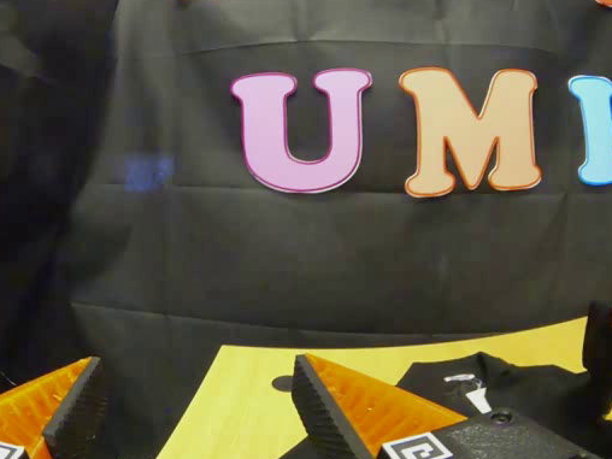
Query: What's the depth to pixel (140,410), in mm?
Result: 857 millimeters from the camera.
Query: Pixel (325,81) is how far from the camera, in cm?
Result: 75.2 centimeters, roughly.
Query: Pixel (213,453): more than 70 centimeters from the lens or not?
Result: No
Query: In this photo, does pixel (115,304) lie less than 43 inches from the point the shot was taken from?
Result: Yes
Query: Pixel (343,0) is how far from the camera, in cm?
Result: Somewhere near 72.7 centimeters.
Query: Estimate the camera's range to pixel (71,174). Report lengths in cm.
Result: That's 69.4 centimeters.
